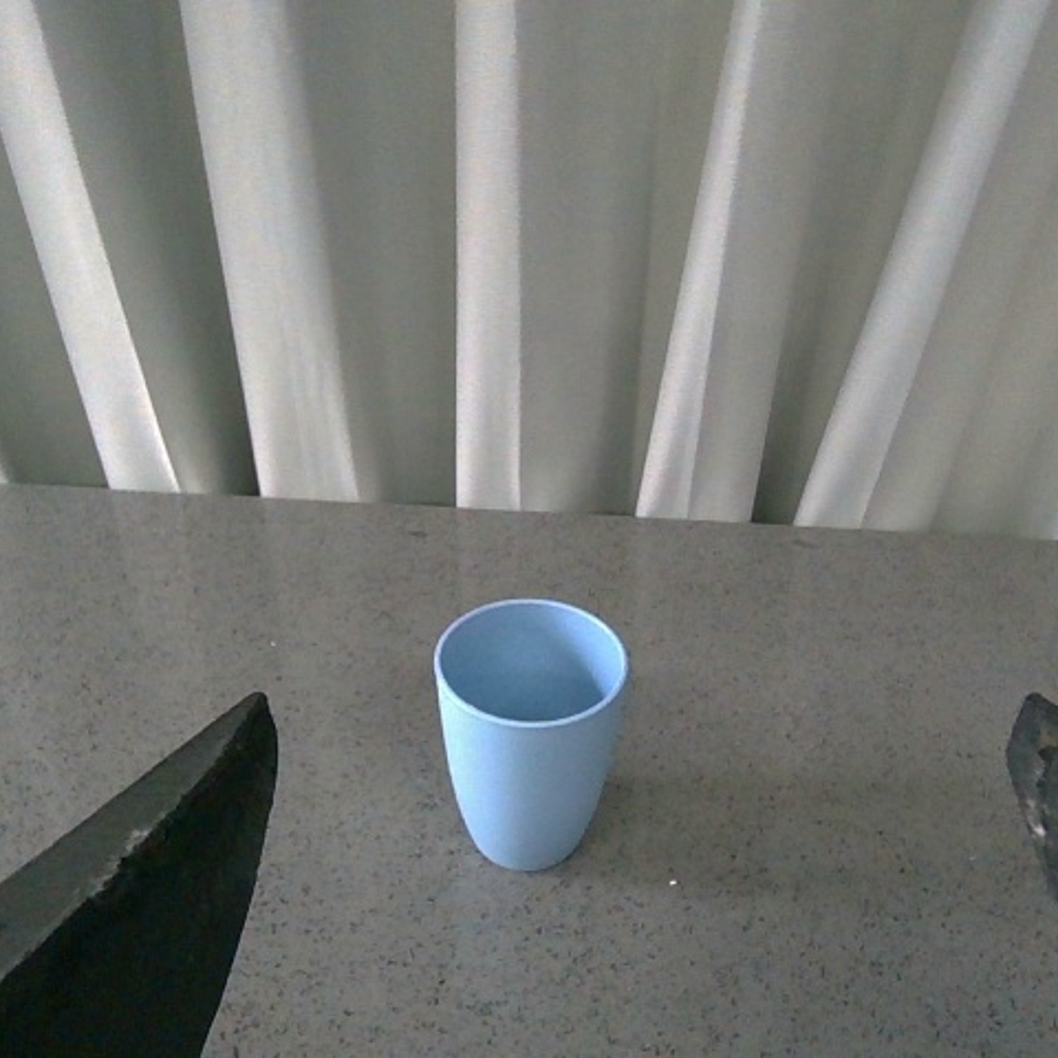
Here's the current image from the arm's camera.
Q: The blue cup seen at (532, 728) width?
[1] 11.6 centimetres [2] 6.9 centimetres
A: 2
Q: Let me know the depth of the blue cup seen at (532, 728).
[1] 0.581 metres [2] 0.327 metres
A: 2
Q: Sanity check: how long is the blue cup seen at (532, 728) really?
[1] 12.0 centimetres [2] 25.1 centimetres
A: 1
